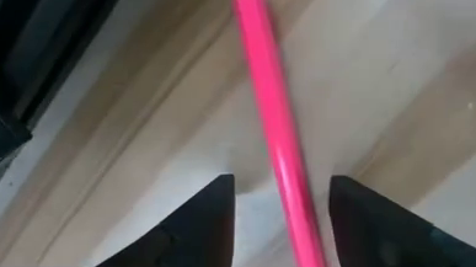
**Question:** To point the jaws dead-on at the pink stick at 278,159, how much should they move horizontally and vertically in the gripper frame? Measure in meters. Answer in a sentence.
**Answer:** To point right at the pink stick at 278,159, I need to shift 0.003 m left and 0.011 m up.

**Question:** Estimate the distance between the camera and the pink stick at 278,159. Measure in meters. Answer in a sentence.
**Answer:** The distance from the camera to the pink stick at 278,159 comes out to 0.106 m.

